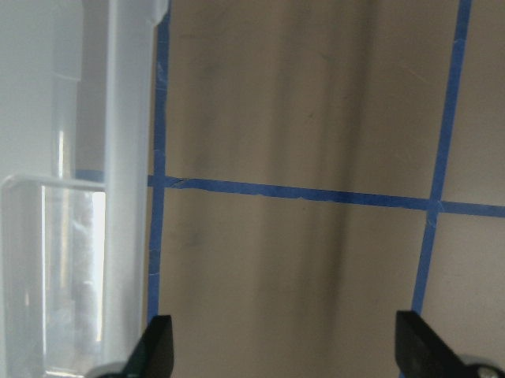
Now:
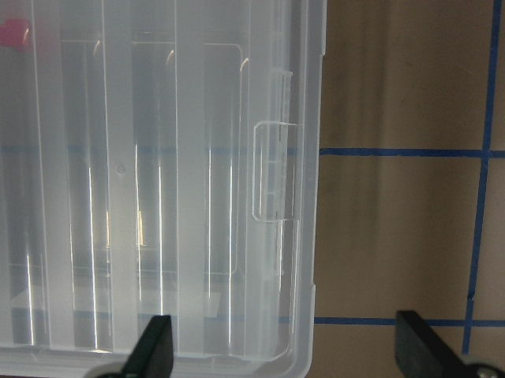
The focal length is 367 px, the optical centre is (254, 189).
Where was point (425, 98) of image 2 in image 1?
[347, 112]
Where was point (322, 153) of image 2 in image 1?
[180, 186]
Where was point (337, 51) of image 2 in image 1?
[210, 26]
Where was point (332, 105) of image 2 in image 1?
[201, 112]
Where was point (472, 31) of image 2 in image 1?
[427, 11]
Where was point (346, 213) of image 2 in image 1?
[217, 278]
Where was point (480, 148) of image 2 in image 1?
[427, 197]
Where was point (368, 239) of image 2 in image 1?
[251, 317]
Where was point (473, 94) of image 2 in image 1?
[421, 112]
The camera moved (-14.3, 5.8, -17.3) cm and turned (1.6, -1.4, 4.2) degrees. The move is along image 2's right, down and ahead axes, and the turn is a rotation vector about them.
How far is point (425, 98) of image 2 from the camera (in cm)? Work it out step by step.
Match in image 1: (347, 112)
Lens distortion: small
Corrected for the turn = (347, 112) rotated by (-1.6, 1.4, -4.2) degrees = (350, 115)
Disparity in x = 350 - 425 = -75 px
Pixels from centre = 350 - 254 = 96 px
Depth = (focal length * move right - pixels from centre * move ahead) / disparity = (367 * (-14.3) - 96 * (-17.3)) / (-75) = (-5248.1 - (-1660.8)) / (-75) = -3587.3 / (-75) = 47.8 cm
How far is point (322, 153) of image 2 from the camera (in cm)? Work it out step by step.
Match in image 1: (180, 186)
Lens distortion: small
Corrected for the turn = (180, 186) rotated by (-1.6, 1.4, -4.2) degrees = (190, 201)
Disparity in x = 190 - 322 = -132 px
Pixels from centre = 190 - 254 = -64 px
Depth = (focal length * move right - pixels from centre * move ahead) / disparity = (367 * (-14.3) - (-64) * (-17.3)) / (-132) = (-5248.1 - 1107.2) / (-132) = -6355.3 / (-132) = 48.1 cm
